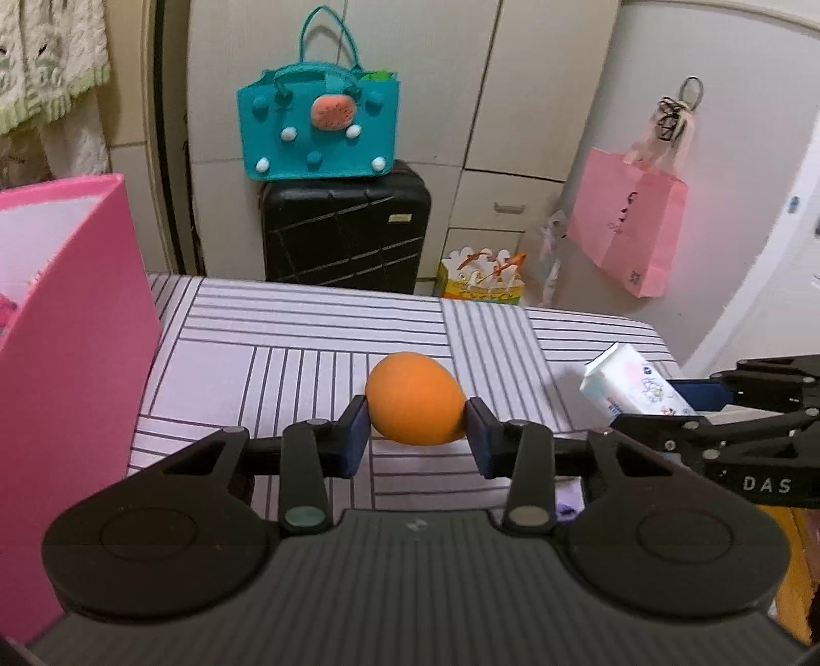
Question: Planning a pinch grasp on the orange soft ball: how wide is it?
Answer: 0.039m

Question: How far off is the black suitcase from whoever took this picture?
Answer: 0.729m

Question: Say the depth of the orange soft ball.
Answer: 0.142m

